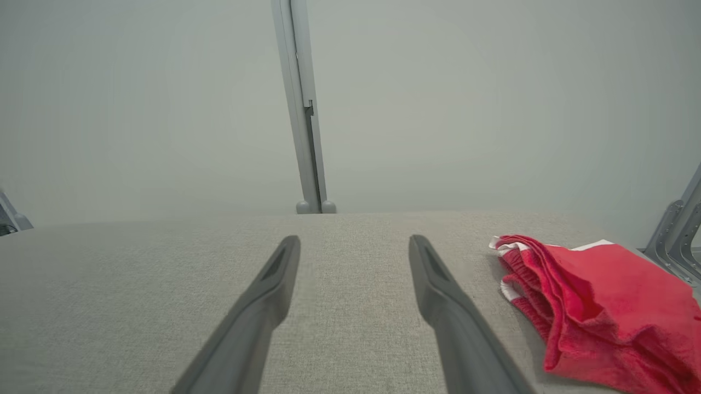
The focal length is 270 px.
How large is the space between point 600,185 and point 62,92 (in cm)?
142.6

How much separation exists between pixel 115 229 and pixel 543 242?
0.640 metres

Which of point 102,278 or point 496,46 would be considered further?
point 496,46

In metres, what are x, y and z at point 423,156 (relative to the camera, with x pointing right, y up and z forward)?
(0.191, 0.159, 0.687)

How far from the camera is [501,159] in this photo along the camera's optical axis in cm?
67.3

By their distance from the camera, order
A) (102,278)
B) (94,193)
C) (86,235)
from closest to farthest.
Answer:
(102,278) → (86,235) → (94,193)

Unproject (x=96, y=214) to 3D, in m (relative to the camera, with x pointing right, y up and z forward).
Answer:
(-0.814, 0.012, 0.851)

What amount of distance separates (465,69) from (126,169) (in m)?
0.933

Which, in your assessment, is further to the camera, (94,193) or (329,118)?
(94,193)

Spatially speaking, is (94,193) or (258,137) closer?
(258,137)

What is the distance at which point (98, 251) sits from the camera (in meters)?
0.368

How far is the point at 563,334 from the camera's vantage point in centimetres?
17.4

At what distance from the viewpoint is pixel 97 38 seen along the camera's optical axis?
604 millimetres

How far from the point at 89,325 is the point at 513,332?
38.1cm

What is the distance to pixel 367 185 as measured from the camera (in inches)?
29.24

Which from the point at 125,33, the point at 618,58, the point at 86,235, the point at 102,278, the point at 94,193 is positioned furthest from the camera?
the point at 94,193

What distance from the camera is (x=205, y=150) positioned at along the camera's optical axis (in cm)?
72.5

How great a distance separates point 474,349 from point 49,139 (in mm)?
1137

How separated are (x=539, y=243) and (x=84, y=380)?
14.93 inches

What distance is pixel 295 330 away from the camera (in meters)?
0.230

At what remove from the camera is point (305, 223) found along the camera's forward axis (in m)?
0.408

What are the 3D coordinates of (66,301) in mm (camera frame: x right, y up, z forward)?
(-300, -88, 276)

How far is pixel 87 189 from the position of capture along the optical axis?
0.806 metres
